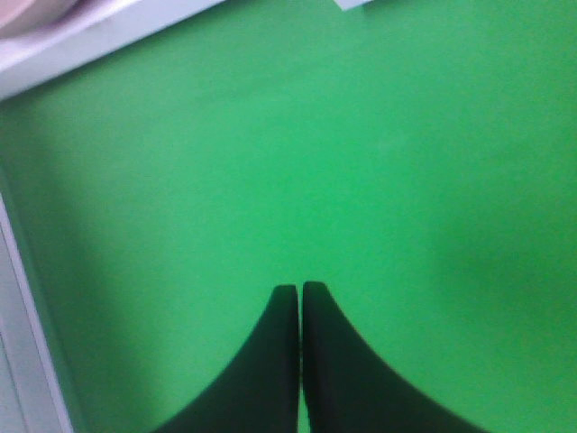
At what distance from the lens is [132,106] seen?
0.309 meters

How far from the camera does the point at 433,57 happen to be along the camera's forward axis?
0.212m

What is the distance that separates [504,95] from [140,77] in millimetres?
228

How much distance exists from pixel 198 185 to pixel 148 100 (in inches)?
3.01

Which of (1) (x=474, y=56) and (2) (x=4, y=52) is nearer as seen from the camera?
(1) (x=474, y=56)

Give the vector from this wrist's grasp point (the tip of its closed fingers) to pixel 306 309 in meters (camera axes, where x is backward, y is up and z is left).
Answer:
(0.019, 0.007, -0.004)

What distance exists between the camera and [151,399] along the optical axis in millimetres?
270

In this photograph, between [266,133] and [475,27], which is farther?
[266,133]

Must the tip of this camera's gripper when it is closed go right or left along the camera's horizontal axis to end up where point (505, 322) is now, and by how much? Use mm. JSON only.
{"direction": "right", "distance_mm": 87}

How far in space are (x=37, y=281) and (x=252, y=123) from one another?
20.7 cm

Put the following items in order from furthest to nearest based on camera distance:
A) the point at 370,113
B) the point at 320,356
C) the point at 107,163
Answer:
1. the point at 107,163
2. the point at 370,113
3. the point at 320,356

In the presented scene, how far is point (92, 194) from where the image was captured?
0.318 metres

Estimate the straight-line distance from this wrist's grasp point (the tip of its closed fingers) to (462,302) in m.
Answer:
0.103

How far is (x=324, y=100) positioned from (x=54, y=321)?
244 mm

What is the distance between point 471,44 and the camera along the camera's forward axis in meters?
0.205

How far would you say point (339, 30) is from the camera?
0.785 feet

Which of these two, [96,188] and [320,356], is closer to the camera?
[320,356]

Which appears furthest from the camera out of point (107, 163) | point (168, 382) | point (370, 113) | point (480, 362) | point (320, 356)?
point (107, 163)

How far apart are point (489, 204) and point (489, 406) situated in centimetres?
8.1

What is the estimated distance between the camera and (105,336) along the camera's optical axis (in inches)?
11.62

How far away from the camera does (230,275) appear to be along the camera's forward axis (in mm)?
252

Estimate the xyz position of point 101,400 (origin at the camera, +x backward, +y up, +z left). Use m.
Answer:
(-0.292, -0.129, 0.120)

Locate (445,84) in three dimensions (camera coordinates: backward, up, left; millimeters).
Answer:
(-208, 53, -72)

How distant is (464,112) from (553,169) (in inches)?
1.70

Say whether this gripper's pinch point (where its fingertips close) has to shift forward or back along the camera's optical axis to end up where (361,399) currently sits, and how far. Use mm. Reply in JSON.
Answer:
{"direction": "back", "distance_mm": 51}

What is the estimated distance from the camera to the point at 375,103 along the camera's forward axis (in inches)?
8.78

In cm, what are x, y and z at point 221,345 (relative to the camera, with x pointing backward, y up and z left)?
(-24.8, -8.0, 3.7)
